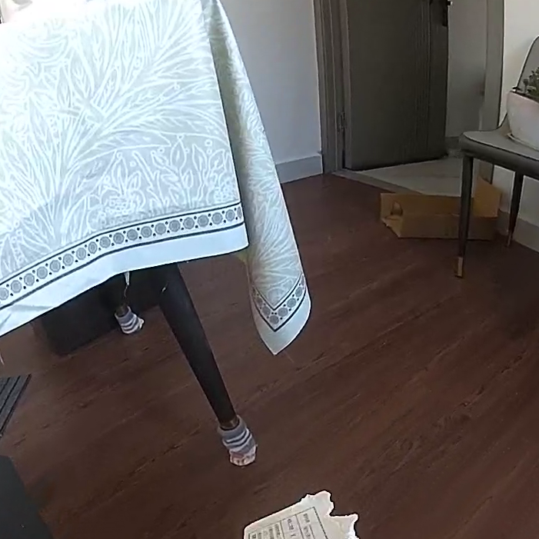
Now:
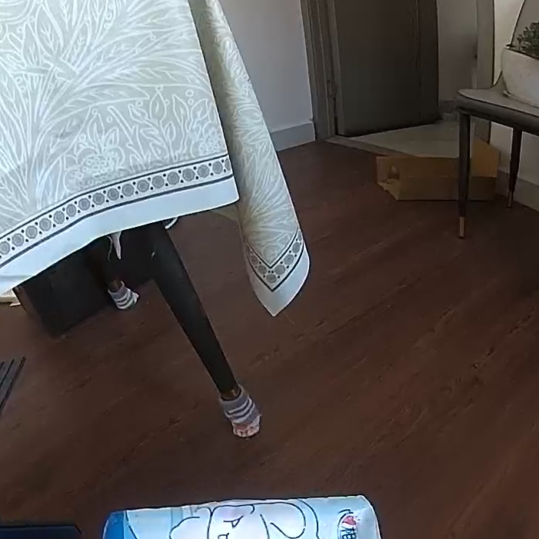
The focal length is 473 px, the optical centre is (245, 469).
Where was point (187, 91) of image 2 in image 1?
[206, 141]
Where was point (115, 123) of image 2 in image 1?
[138, 167]
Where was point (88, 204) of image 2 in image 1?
[109, 242]
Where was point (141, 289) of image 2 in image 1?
[147, 315]
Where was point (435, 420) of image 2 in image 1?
[424, 455]
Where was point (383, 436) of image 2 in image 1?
[373, 469]
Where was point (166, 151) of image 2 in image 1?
[183, 198]
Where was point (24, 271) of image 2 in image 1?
[47, 303]
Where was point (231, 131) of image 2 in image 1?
[245, 180]
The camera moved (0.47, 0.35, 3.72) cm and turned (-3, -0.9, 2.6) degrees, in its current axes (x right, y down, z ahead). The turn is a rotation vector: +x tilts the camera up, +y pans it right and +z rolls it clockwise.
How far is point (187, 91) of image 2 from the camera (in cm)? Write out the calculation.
In image 1: (206, 141)
Lens distortion: too large to triangulate
Estimated depth ≈ 30.5 cm
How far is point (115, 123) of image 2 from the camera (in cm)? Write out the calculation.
In image 1: (138, 167)
Lens distortion: too large to triangulate
Estimated depth ≈ 31.0 cm
